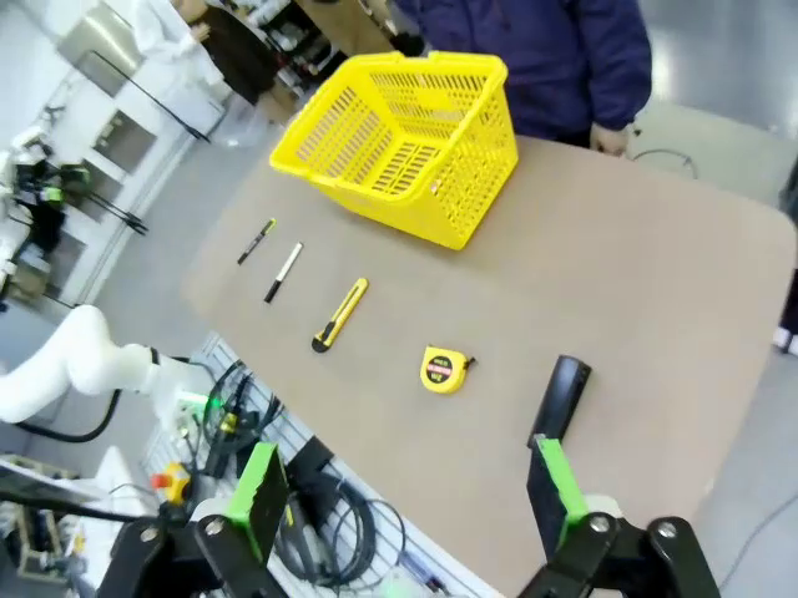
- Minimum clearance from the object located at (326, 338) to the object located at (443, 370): 18 centimeters
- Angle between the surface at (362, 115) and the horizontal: 84°
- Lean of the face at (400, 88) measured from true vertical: 8°
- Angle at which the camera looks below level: 50°
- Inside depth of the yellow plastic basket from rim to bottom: 19 centimeters
